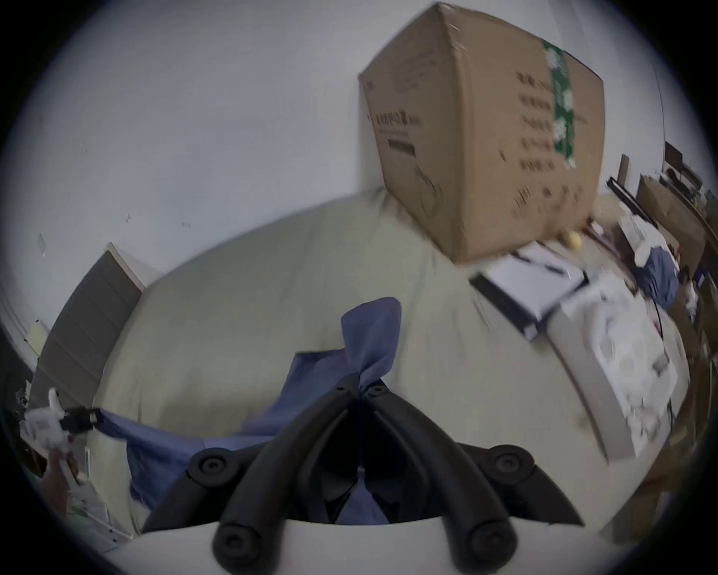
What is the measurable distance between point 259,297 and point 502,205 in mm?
558

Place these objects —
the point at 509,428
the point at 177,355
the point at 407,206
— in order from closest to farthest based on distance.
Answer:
the point at 509,428
the point at 177,355
the point at 407,206

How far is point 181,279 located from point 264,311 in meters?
0.632

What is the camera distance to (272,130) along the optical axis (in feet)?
2.023

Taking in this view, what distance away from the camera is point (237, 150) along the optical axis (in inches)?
24.76

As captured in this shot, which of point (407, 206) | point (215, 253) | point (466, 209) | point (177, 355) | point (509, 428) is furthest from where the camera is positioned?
point (215, 253)

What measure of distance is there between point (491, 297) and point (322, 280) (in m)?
0.346

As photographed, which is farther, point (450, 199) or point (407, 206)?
point (407, 206)

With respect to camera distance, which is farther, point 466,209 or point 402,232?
point 402,232

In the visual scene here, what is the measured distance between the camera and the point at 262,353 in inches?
13.92

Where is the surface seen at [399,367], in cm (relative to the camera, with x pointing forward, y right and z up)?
(28.8, 5.9, -11.4)

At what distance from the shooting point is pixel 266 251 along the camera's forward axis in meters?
0.644

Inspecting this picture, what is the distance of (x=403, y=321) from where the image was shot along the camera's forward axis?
343mm

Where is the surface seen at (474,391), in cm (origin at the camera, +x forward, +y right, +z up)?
(23.6, 15.5, -13.8)

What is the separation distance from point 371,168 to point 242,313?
0.735 m

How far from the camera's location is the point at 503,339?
0.900ft

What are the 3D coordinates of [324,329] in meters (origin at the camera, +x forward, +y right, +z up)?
(0.367, -0.060, -0.073)

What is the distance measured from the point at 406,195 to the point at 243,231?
71.8 cm

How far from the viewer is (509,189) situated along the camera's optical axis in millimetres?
297

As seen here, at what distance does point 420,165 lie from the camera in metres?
0.429

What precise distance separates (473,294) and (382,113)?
589mm

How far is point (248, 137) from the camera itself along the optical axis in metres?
0.606

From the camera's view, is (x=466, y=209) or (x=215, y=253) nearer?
(x=466, y=209)
